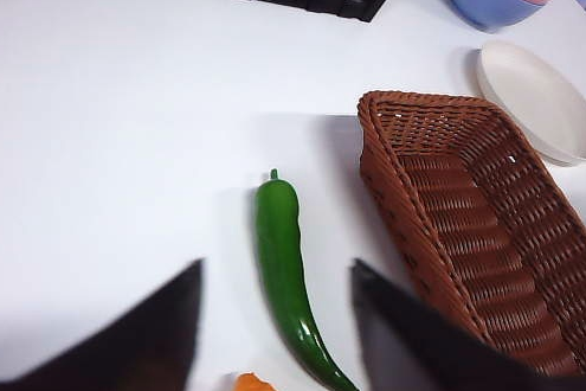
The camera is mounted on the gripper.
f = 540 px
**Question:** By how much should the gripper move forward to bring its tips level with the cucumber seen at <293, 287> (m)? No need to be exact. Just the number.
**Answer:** 0.19

